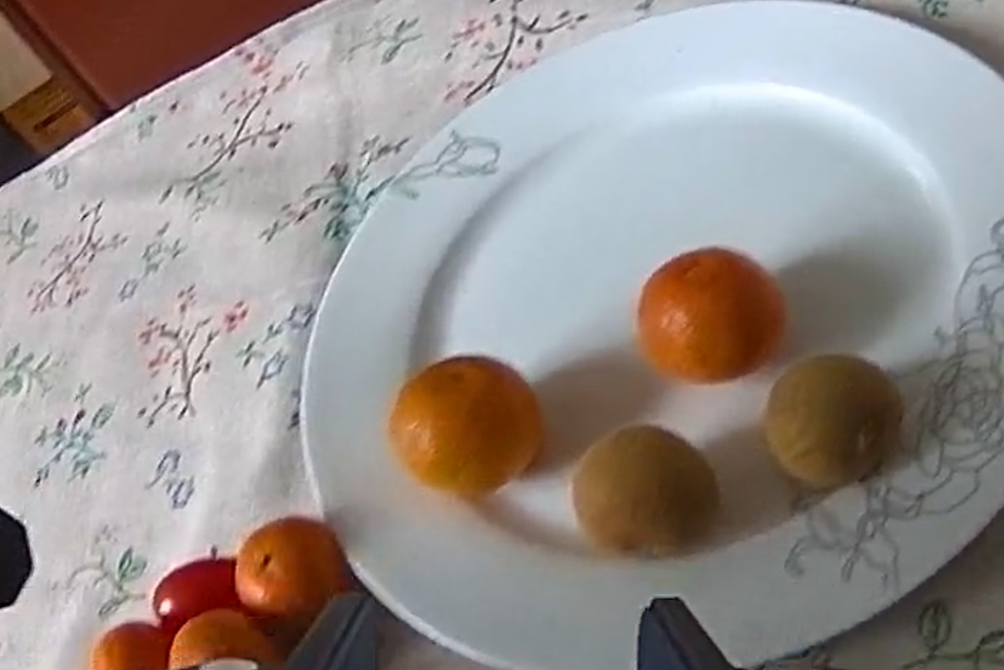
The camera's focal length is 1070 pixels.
range the white plate at (914, 212) to the orange at (708, 317): 2.7 inches
grip width for the brown fruit at (644, 491): 1.2 inches
the white plate depth (from camera): 9.9 inches
